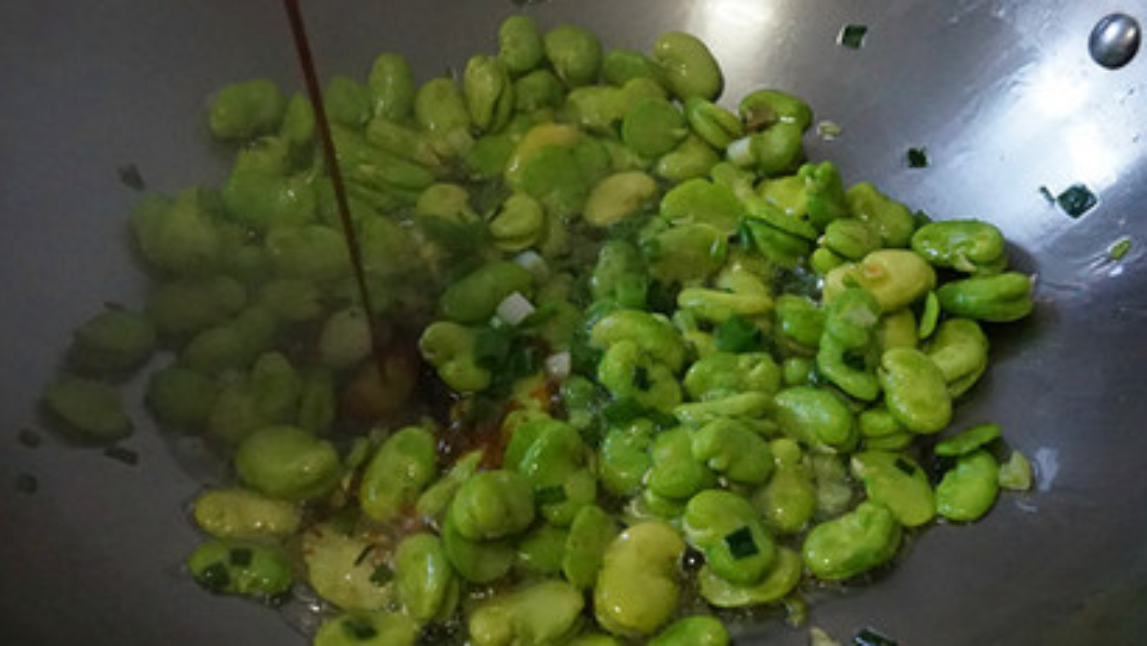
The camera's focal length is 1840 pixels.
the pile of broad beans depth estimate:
38.1 centimeters
